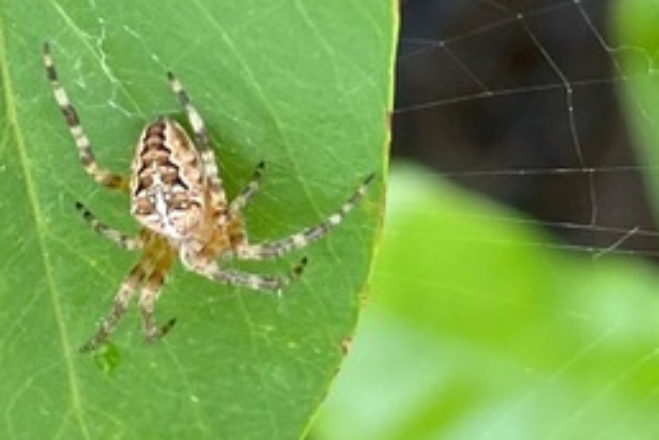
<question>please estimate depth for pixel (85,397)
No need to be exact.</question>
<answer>Around 0.14 m.</answer>
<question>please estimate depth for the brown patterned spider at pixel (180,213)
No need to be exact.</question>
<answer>Around 0.16 m.</answer>
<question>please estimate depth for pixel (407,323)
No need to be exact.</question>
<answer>Around 0.23 m.</answer>
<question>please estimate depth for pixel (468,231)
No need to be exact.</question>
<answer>Around 0.23 m.</answer>
